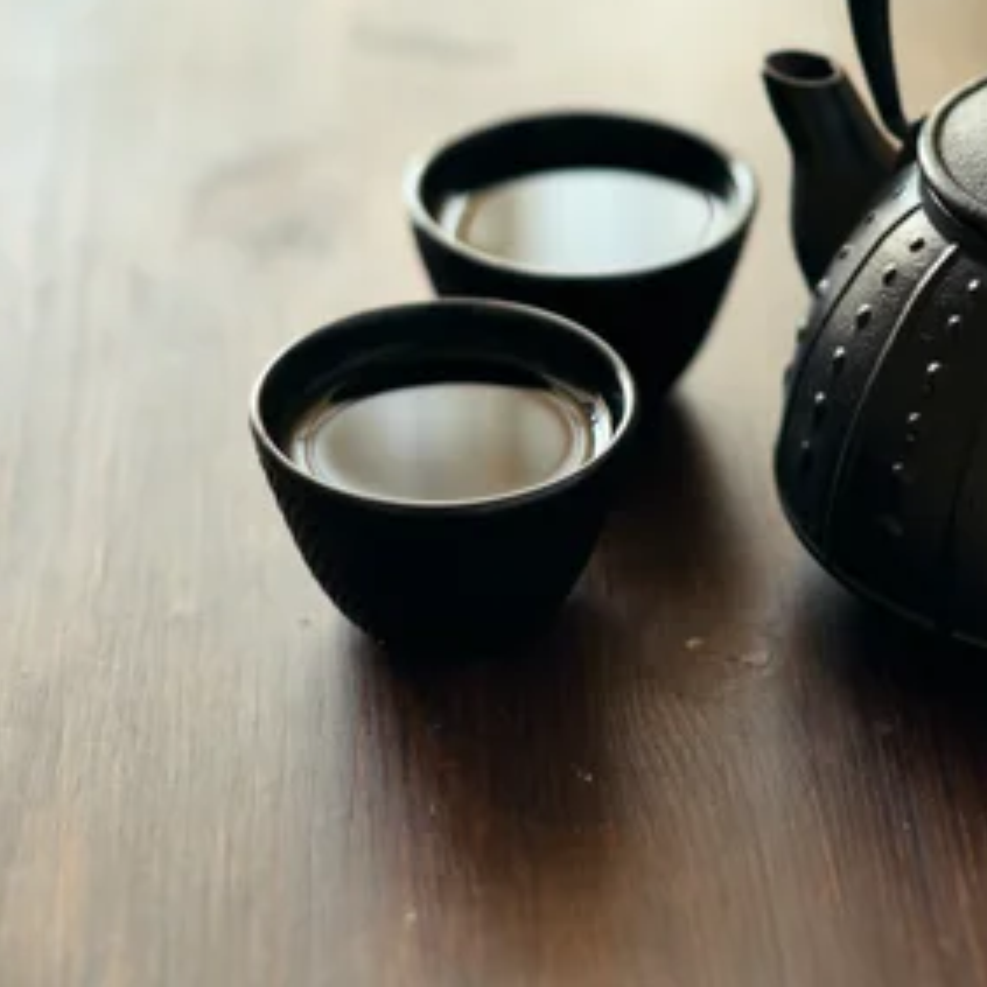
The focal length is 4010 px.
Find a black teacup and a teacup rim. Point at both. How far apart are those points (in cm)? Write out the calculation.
Black teacup: pixel (446, 463), depth ≈ 81.6 cm
Teacup rim: pixel (509, 355), depth ≈ 84.3 cm
Offset in the image plane ≈ 2.5 cm
Depth offset = 84.3 − 81.6 = 2.7 cm
Straight-line distance = √(offset in the image plane² + depth offset²) = √(2.5² + 2.7²) = 3.7 cm
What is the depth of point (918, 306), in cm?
78.5
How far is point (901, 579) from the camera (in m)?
0.789
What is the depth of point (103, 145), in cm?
101.0
